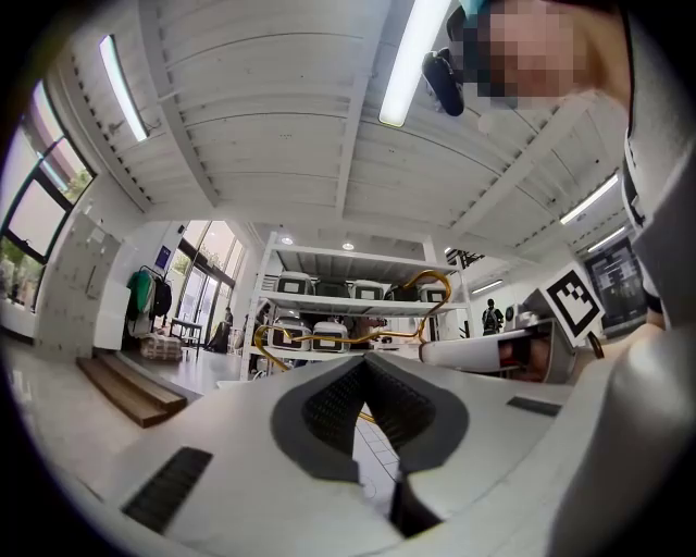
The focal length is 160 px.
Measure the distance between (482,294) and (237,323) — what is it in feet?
27.687

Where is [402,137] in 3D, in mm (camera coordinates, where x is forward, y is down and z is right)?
(1245, -1312, 452)

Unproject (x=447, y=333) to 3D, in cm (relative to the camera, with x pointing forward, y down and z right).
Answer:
(170.4, 66.5, 107.2)

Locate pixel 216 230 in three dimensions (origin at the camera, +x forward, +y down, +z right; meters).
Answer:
(3.867, -1.349, -4.022)

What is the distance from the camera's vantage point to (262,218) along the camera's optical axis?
1969mm

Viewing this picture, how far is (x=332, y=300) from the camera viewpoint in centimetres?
123.1

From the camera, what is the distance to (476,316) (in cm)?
543.2

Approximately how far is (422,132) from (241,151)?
5.995ft

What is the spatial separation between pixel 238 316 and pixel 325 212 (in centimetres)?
433.4

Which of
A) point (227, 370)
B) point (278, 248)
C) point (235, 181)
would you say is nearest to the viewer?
point (278, 248)

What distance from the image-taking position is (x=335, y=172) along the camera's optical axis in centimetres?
164.4

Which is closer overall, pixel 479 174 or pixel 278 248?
pixel 278 248

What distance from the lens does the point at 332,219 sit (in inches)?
84.10

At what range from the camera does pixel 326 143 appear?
131.6 centimetres

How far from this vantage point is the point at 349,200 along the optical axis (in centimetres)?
205.8

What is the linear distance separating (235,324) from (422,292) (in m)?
5.092

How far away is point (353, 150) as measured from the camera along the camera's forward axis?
140.3 centimetres

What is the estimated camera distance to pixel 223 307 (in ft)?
13.567

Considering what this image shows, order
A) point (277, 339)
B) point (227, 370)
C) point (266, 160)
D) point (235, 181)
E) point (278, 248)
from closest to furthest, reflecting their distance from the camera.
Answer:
point (277, 339)
point (278, 248)
point (266, 160)
point (235, 181)
point (227, 370)

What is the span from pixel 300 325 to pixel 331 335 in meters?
0.246

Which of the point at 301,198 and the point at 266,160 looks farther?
the point at 301,198

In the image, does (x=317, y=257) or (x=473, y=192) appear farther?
(x=473, y=192)

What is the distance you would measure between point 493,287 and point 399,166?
5.826 metres
